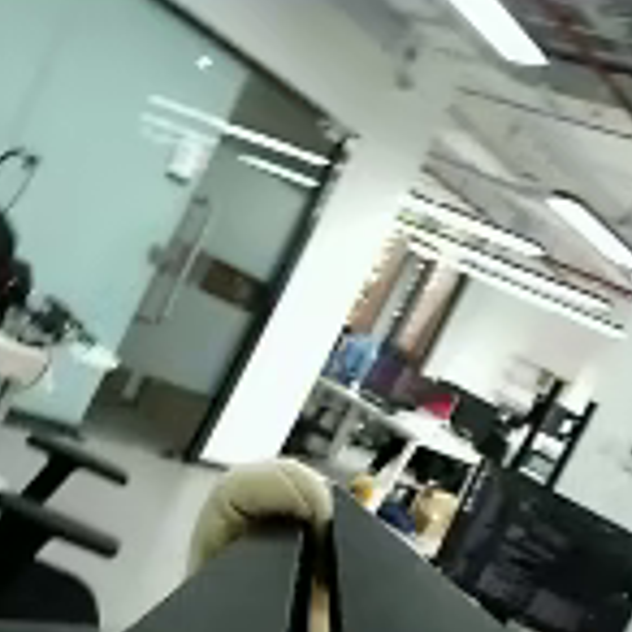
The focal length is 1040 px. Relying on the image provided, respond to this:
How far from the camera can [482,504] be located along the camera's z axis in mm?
3031

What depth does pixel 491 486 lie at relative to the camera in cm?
303.2

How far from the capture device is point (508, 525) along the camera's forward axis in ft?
10.035

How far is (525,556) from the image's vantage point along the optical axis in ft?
10.126

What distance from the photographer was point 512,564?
307.9 centimetres
